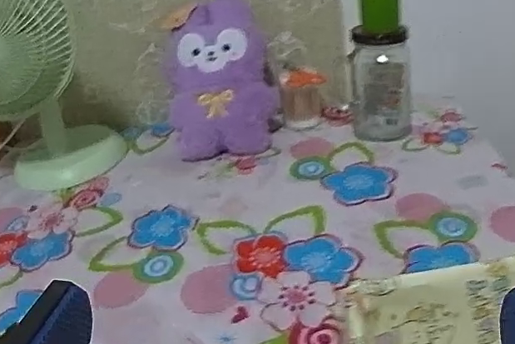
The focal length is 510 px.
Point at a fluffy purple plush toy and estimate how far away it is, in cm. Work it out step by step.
Pixel: (222, 107)
Edges: (169, 81), (265, 72)
Size in the image = √((265 - 169)² + (81 - 72)²) = 96 px
Physical size ≈ 12.6 cm
Depth = focal length · physical size / size in the image = 510 · 12.6 / 96 = 66.9 cm
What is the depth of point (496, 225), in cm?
46.9
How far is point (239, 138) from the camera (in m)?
0.644
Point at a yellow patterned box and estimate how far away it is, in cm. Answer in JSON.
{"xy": [421, 326], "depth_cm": 28.4}
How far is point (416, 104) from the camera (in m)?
0.758
